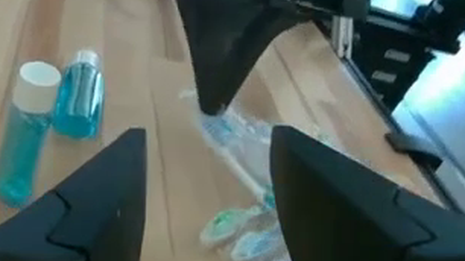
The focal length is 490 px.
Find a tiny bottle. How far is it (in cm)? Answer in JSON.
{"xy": [38, 76], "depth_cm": 26.4}
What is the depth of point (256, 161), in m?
0.41
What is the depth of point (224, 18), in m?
0.27
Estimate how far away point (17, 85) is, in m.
0.27
